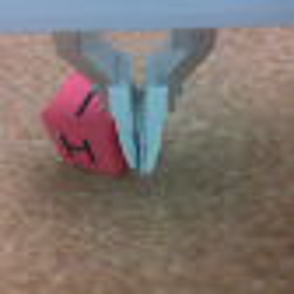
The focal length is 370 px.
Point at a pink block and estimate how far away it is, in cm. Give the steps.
Location: (89, 138)
Opposite edges: (57, 91), (110, 173)
Size in the image = sqrt((110 - 57)^2 + (173 - 91)^2) = 98 px
True size ≈ 5.2 cm
Depth = focal length * true size / size in the image = 370 * 5.2 / 98 = 19.6 cm
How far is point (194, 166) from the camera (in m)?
0.192
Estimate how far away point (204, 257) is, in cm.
16.6
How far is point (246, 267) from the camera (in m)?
0.162
